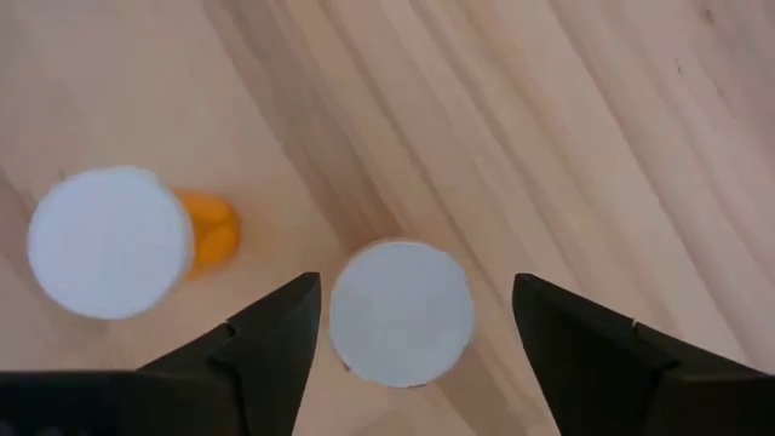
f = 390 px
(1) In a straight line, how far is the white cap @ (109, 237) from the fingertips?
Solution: 9.3cm
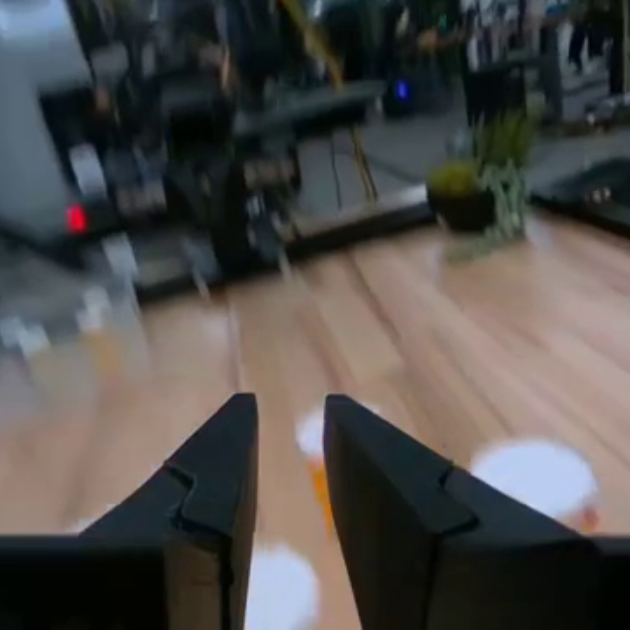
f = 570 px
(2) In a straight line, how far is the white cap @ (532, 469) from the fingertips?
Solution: 16.5cm
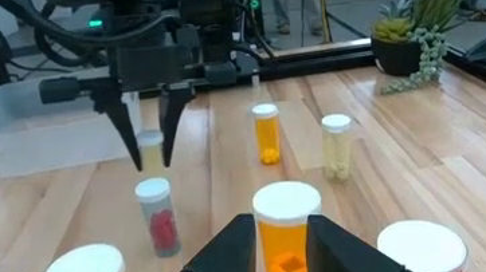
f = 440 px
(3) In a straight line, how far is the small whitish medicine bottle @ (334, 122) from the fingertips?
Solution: 30.8cm
